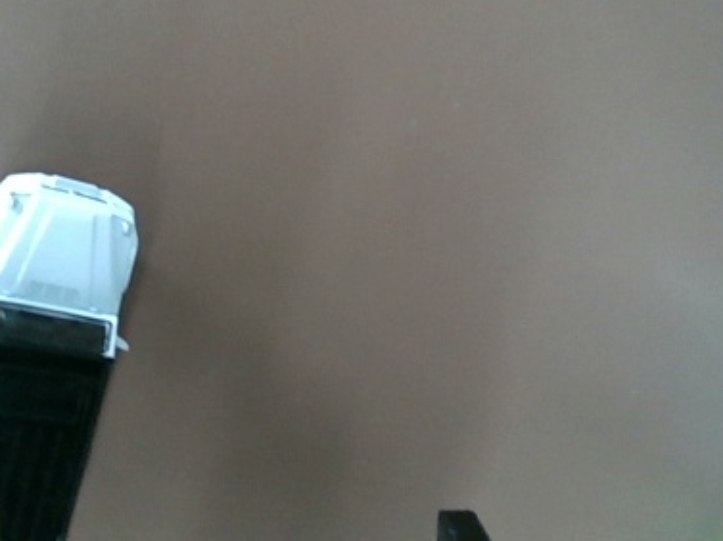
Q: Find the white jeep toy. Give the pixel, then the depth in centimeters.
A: (35, 350), 22.7 cm
